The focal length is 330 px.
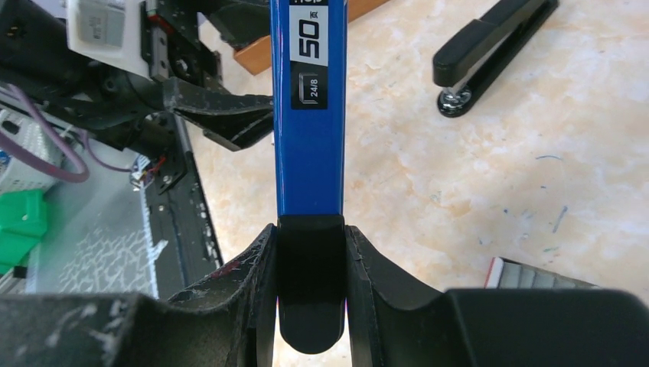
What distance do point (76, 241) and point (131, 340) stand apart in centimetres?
79.1

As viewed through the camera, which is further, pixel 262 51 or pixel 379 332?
pixel 262 51

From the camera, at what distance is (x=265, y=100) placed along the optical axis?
0.885 ft

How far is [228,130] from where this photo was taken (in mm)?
274

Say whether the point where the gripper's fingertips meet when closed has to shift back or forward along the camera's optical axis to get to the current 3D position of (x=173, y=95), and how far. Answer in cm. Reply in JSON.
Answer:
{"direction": "forward", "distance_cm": 6.8}

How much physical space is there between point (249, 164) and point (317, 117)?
0.378 meters

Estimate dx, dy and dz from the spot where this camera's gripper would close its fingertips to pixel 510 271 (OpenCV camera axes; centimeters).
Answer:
(15.1, 4.8, 11.1)

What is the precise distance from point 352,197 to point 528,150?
0.576ft

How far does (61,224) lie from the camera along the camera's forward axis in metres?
0.724

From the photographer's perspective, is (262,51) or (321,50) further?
(262,51)

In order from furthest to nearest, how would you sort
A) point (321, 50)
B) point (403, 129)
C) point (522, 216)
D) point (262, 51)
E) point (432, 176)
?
1. point (262, 51)
2. point (403, 129)
3. point (432, 176)
4. point (522, 216)
5. point (321, 50)

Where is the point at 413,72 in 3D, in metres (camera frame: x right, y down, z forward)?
(0.104, -0.133, 0.388)

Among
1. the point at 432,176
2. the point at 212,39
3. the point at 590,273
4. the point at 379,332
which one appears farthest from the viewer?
the point at 212,39

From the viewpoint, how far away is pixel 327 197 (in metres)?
0.125

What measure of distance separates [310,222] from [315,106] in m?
0.042

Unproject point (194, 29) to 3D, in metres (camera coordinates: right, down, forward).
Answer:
(-0.109, -0.131, 0.274)

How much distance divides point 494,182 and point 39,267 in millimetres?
884

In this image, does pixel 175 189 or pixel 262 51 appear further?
pixel 175 189

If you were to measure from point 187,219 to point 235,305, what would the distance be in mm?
481

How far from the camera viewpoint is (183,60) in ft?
0.880

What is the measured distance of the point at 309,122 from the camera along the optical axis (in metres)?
0.118

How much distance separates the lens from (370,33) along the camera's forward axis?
1.465ft

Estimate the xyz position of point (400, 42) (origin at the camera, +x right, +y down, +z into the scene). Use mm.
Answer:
(95, -180, 413)

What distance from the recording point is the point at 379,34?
43.6 cm

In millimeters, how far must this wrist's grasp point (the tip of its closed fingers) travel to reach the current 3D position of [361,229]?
208

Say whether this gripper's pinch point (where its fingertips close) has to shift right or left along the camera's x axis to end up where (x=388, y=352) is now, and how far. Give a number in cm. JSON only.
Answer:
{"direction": "right", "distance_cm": 1.6}

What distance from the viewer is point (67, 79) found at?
25.4cm
